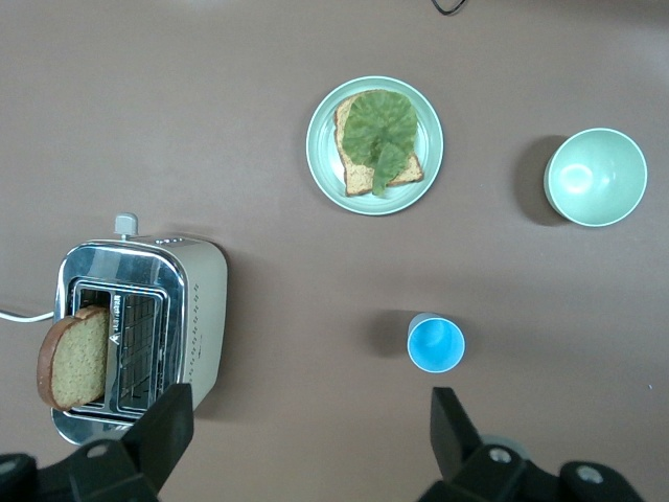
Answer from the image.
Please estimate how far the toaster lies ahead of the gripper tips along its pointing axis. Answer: 29.4 centimetres
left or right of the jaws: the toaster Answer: Left
